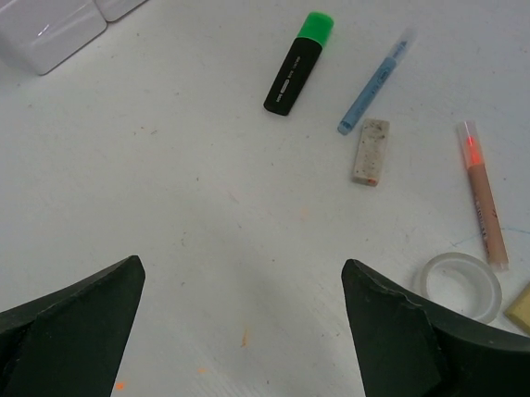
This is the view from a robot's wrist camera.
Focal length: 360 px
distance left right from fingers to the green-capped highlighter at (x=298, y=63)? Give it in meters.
Right by 0.041 meters
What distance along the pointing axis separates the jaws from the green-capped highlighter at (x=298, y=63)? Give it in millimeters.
About 231 millimeters
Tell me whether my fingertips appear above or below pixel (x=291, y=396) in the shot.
Above
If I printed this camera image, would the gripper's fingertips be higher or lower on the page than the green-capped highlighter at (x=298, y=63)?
Lower
